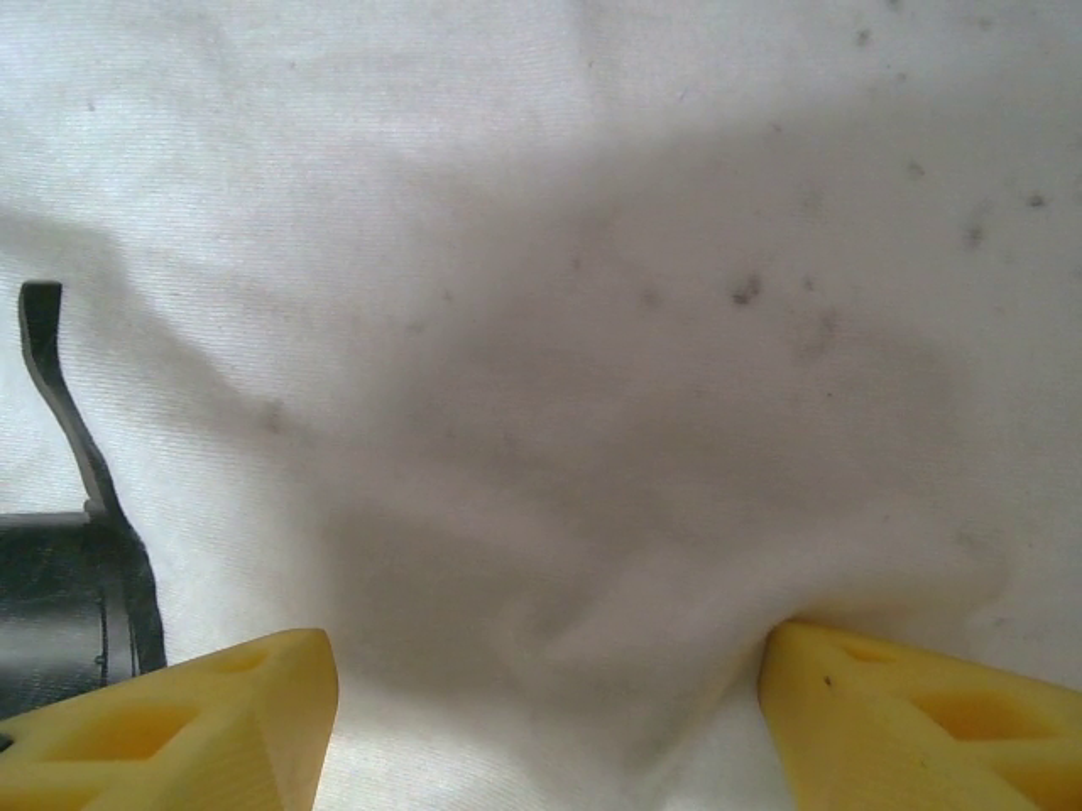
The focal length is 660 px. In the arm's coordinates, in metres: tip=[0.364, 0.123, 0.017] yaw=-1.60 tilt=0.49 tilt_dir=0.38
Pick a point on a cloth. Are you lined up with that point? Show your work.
Cloth: at (550, 347)
Spot straight below the gripper: (561, 643)
Error right in the picture ~ 0.000 m
Error up in the picture ~ 0.044 m
Picture right, in the arm's axes = (cos(yaw), sin(yaw)) = (cos(-1.60), sin(-1.60)) = (-0.029, -1.000)
Picture up, in the arm's axes = (-sin(yaw), cos(yaw)) = (1.000, -0.029)
Move = error right * picture right + error up * picture up = 0.000 * (-0.029, -1.000) + 0.044 * (1.000, -0.029) = (0.044, -0.001) m
Target = tip + move = (0.364, 0.123) + (0.044, -0.001) = (0.408, 0.122) m
Length of the move = sqrt(0.044**2 + (-0.001)**2) = 0.044 m
Lined up (within 0.02 m)? 0.044 >= 0.02, so no
